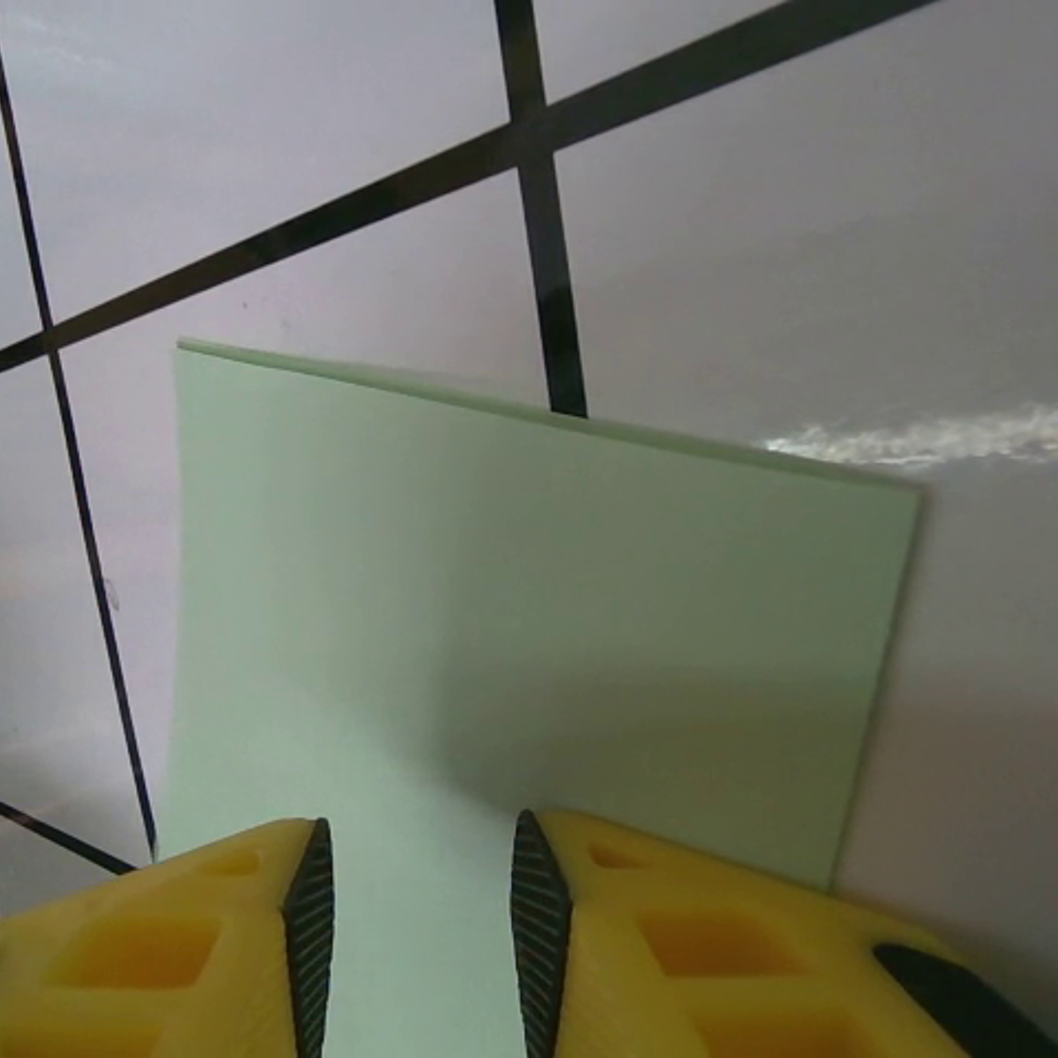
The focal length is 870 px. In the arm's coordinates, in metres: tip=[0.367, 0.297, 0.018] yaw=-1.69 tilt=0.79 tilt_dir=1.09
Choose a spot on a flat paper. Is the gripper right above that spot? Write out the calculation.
Flat paper: at (543, 596)
Going straight down, the gripper lands at: (480, 827)
Gap right in the image ≈ 0.009 m
Gap up in the image ≈ 0.029 m
Image right, in the arm's axes = (cos(yaw), sin(yaw)) = (cos(-1.69), sin(-1.69)) = (-0.119, -0.993)
Image up, in the arm's axes = (-sin(yaw), cos(yaw)) = (0.993, -0.119)
Move = gap right × image right + gap up × image up = 0.009 × (-0.119, -0.993) + 0.029 × (0.993, -0.119) = (0.028, -0.012) m
New position = tip + move = (0.367, 0.297) + (0.028, -0.012) = (0.395, 0.285) m
Distance to move = √(0.028² + (-0.012)²) = 0.030 m
Lined up (within 0.02 m)? 0.030 ≥ 0.02, so no
